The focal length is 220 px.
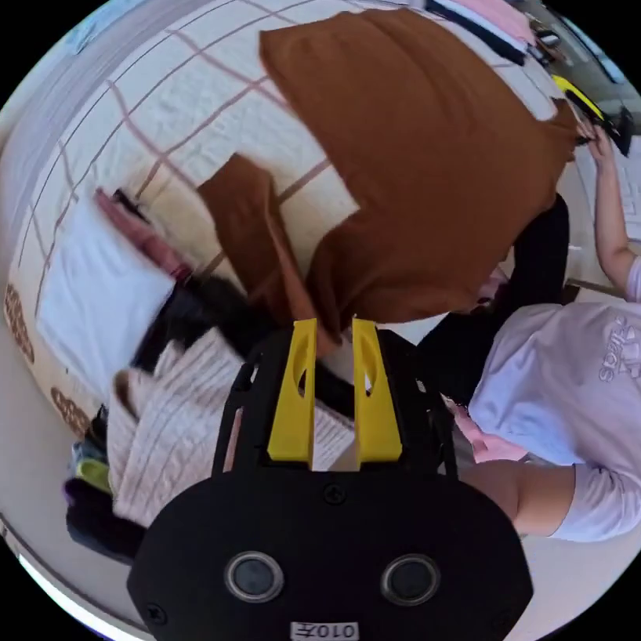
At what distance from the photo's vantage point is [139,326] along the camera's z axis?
229mm

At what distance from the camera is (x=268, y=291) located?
31.5 cm

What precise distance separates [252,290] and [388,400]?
281 millimetres

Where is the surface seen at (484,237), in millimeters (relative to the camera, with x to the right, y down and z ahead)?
(292, -151, 309)

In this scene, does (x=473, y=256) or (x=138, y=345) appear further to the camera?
(x=473, y=256)

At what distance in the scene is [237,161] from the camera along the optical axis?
10.42 inches

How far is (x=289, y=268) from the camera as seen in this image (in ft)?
0.960

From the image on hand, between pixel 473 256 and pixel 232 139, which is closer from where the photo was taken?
pixel 232 139

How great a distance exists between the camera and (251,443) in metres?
0.062

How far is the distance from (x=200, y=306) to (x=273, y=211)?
0.166 meters

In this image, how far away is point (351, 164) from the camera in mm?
267

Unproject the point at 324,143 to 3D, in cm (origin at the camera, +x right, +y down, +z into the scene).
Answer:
(0.5, -25.9, 26.0)

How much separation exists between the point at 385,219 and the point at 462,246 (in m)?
0.148

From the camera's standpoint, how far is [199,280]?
30.3 cm

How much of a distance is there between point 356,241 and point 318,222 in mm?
63

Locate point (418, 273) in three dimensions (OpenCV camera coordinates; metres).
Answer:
(0.150, -0.072, 0.313)

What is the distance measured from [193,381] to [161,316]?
123 mm

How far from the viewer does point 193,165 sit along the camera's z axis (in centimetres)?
26.1

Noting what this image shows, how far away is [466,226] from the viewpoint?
301 millimetres

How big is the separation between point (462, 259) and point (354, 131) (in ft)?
0.880
